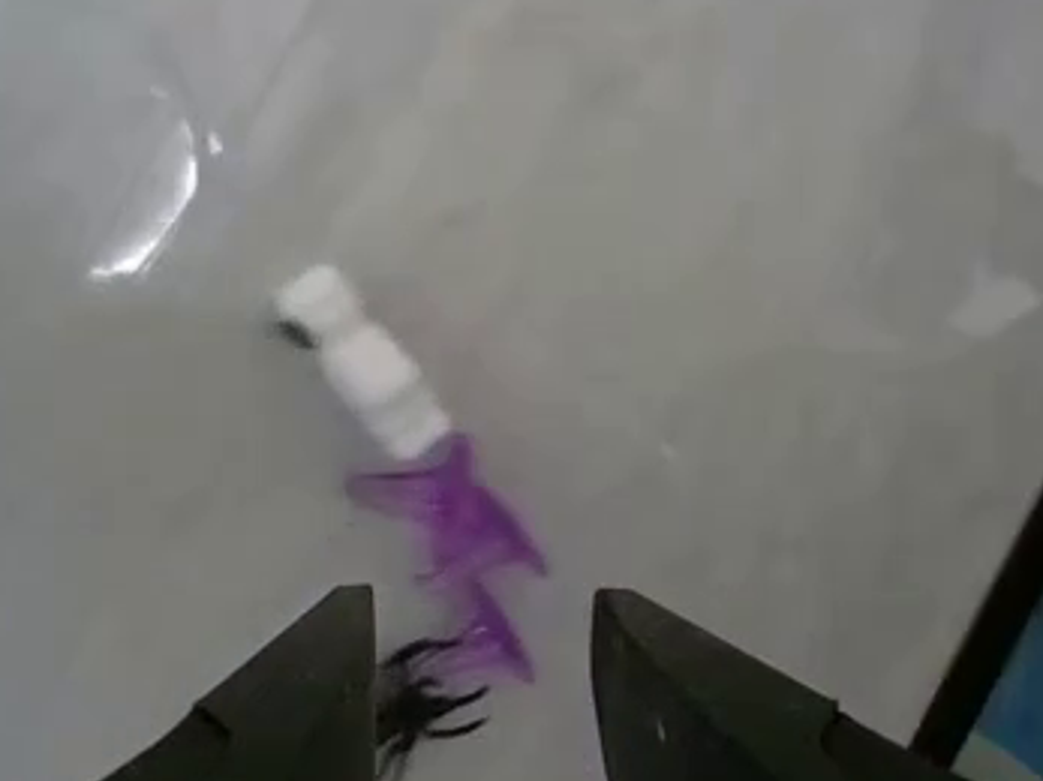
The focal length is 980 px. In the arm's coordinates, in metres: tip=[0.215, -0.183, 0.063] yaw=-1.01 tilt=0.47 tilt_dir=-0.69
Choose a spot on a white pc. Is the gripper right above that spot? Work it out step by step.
White pc: pixel (356, 370)
Spot straight below the gripper: (291, 502)
Error right in the image ~ 0.008 m
Error up in the image ~ 0.024 m
Image right, in the arm's axes = (cos(yaw), sin(yaw)) = (cos(-1.01), sin(-1.01)) = (0.532, -0.847)
Image up, in the arm's axes = (-sin(yaw), cos(yaw)) = (0.847, 0.532)
Move = error right * image right + error up * image up = 0.008 * (0.532, -0.847) + 0.024 * (0.847, 0.532) = (0.025, 0.006) m
Goal = tip + move = (0.215, -0.183) + (0.025, 0.006) = (0.240, -0.177) m
Length of the move = sqrt(0.025**2 + 0.006**2) = 0.026 m
Lined up (within 0.02 m)? 0.026 >= 0.02, so no
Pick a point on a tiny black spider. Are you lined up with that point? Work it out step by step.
Tiny black spider: pixel (422, 698)
Spot straight below the gripper: (291, 502)
Error right in the image ~ 0.024 m
Error up in the image ~ -0.041 m
Image right, in the arm's axes = (cos(yaw), sin(yaw)) = (cos(-1.01), sin(-1.01)) = (0.532, -0.847)
Image up, in the arm's axes = (-sin(yaw), cos(yaw)) = (0.847, 0.532)
Move = error right * image right + error up * image up = 0.024 * (0.532, -0.847) + (-0.041) * (0.847, 0.532) = (-0.022, -0.042) m
Goal = tip + move = (0.215, -0.183) + (-0.022, -0.042) = (0.193, -0.225) m
Length of the move = sqrt((-0.022)**2 + (-0.042)**2) = 0.047 m
Lined up (within 0.02 m)? 0.047 >= 0.02, so no
